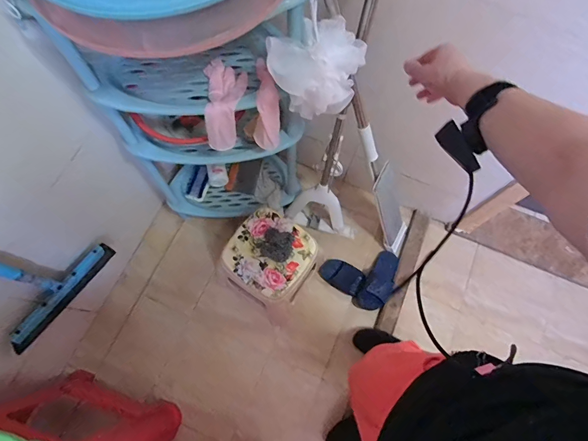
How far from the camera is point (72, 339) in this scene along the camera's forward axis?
1096 millimetres

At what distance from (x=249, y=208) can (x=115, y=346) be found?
0.648 meters

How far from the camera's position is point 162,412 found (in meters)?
1.100

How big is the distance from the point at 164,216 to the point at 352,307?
79.9 cm

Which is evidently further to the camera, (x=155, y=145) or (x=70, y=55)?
(x=155, y=145)

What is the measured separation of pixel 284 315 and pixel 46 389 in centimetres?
73.2

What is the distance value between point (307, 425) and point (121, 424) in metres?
0.573

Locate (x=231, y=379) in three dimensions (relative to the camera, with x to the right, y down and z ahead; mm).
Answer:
(-214, 546, 1166)

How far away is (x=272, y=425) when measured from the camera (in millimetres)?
1109

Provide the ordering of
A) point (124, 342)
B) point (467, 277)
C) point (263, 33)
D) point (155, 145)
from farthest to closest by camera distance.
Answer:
point (467, 277)
point (124, 342)
point (155, 145)
point (263, 33)

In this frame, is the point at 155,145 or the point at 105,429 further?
the point at 105,429

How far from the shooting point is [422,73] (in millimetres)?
511

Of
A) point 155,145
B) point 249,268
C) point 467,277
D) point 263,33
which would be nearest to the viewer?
point 263,33

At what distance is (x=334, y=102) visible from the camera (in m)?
0.676

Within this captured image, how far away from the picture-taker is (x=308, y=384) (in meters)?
1.128

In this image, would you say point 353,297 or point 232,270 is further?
point 353,297

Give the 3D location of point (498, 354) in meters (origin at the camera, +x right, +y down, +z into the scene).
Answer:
(0.714, 0.468, 1.197)

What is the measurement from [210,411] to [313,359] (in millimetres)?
380

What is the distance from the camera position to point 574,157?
11.79 inches

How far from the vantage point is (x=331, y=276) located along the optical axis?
1268 millimetres

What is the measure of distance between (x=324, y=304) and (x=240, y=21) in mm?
923

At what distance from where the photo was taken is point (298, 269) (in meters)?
1.010

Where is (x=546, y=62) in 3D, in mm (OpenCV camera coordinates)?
(484, -302, 680)
